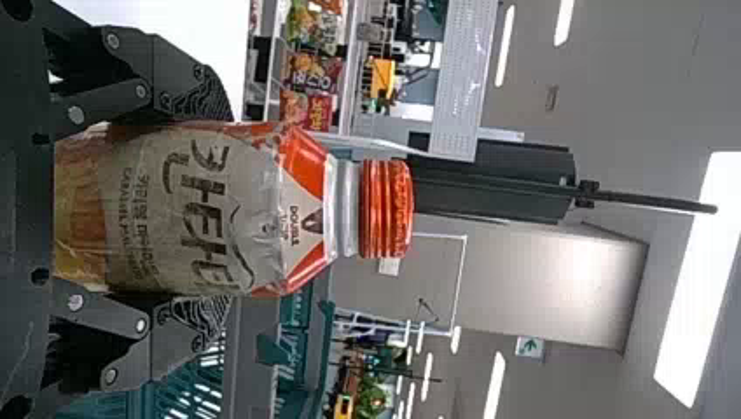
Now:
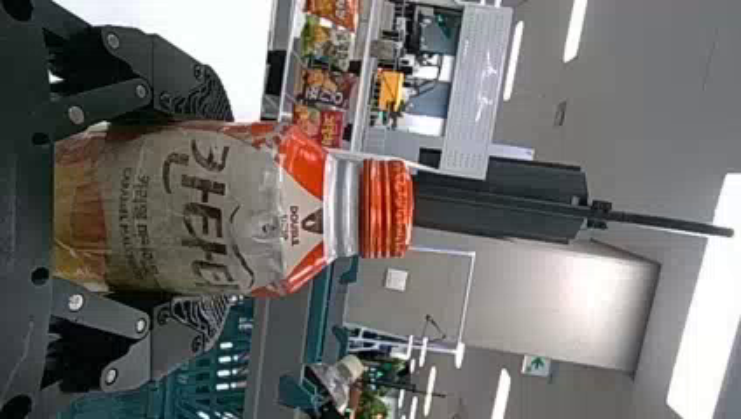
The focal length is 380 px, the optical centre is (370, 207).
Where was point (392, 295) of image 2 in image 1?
[386, 281]
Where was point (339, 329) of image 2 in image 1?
[325, 302]
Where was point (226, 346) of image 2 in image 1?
hidden
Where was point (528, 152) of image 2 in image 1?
[518, 135]
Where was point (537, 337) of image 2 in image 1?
[529, 319]
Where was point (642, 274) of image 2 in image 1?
[630, 254]
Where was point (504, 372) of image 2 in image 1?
[498, 355]
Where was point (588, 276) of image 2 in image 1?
[578, 257]
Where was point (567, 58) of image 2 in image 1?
[558, 42]
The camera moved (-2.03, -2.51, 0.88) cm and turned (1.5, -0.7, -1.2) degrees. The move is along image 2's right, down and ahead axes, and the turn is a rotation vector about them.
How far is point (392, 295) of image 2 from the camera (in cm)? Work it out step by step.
In image 1: (386, 281)
Lens distortion: small
Corrected for the turn = (386, 281) rotated by (-1.5, 0.7, 1.2) degrees = (389, 292)
Parallax in x = 389 - 392 = -3 px, too small to triangulate
Depth by eye ~ 240.3 cm
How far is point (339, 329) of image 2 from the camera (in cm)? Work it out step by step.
In image 1: (325, 302)
Lens distortion: small
Corrected for the turn = (325, 302) rotated by (-1.5, 0.7, 1.2) degrees = (327, 312)
Parallax in y = 312 - 329 = -17 px
Pixels from centre = 312 - 207 = 105 px
Depth = (focal length * move down - pixels from centre * move ahead) / parallax = (380 * (-2.51) - 105 * 0.88) / (-17) = (-953.8 - 92.4) / (-17) = -1046.2 / (-17) = 61.5 cm
